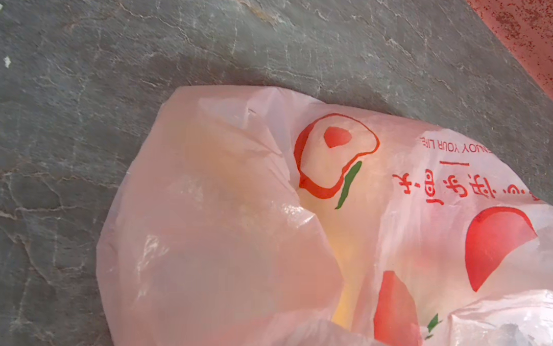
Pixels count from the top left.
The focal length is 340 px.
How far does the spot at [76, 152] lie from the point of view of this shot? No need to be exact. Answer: ~19 cm.
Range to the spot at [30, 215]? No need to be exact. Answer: ~18 cm.
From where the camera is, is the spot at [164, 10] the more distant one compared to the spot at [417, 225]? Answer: Yes.
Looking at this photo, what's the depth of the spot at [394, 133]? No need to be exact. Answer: ~22 cm.
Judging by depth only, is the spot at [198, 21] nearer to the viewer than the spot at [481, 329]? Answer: No.
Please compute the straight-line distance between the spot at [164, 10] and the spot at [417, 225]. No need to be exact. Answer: ~21 cm.
